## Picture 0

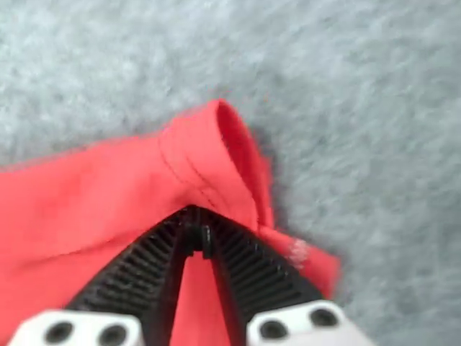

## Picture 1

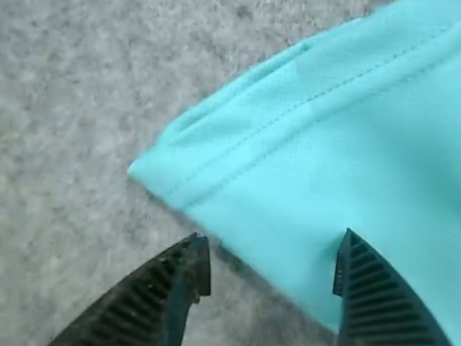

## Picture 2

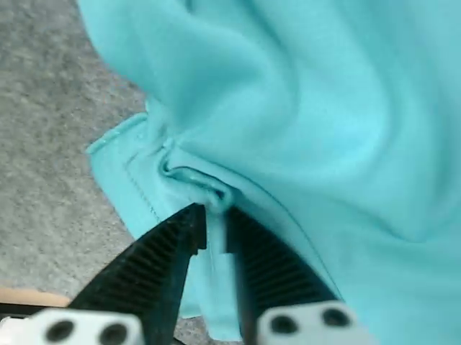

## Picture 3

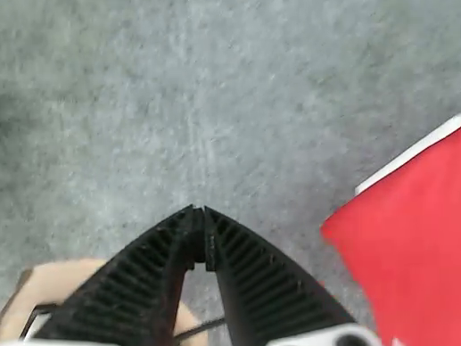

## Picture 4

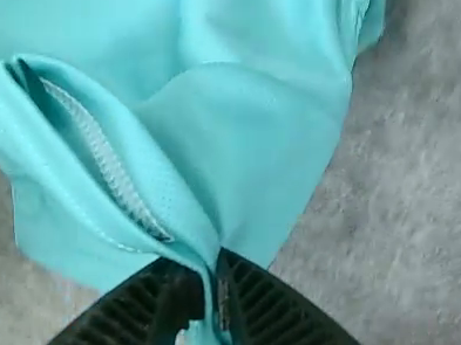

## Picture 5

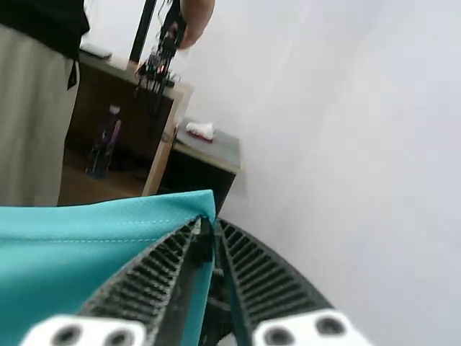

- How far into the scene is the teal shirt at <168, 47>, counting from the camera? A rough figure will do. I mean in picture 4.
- It's 215 millimetres away.
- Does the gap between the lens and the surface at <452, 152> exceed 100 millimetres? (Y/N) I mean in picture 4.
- Y
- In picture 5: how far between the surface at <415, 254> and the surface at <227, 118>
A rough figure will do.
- Around 927 millimetres.
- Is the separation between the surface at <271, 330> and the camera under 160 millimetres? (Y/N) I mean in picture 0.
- Y
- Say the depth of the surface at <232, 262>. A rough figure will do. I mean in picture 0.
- Depth: 103 millimetres.
